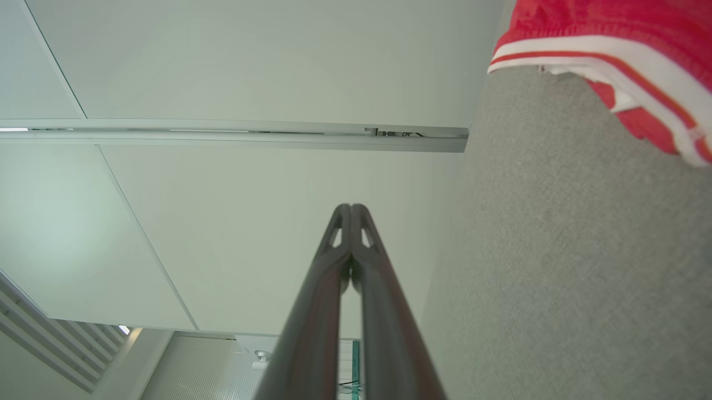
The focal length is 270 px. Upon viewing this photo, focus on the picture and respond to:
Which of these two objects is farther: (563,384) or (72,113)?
(72,113)

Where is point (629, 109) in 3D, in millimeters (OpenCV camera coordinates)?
(137, -43, 131)

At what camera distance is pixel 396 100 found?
667mm

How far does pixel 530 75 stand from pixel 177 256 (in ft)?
3.955

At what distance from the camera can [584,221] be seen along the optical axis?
0.169 metres

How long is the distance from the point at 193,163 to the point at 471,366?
0.836 meters

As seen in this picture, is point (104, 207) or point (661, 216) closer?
point (661, 216)

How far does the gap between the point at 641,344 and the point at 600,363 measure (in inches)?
1.28

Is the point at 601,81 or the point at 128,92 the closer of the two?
the point at 601,81

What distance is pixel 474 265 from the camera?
0.332 m

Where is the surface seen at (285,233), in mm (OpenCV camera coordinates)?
(-234, 125, 932)

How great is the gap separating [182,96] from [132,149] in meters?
0.257

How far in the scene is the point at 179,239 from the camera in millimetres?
988

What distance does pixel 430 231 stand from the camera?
883mm

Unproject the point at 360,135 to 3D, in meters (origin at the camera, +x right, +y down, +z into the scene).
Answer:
(0.016, -0.162, 0.728)

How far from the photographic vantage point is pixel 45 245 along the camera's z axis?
42.50 inches

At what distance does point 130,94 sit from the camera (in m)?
0.705

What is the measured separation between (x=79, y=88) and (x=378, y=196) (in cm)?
86.5

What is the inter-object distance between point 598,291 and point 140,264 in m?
1.405

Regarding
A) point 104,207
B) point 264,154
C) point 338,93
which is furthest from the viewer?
point 104,207

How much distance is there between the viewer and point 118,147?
0.792 metres

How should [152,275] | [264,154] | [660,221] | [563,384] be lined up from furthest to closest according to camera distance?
[152,275] > [264,154] > [563,384] > [660,221]

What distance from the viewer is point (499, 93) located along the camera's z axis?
0.963ft
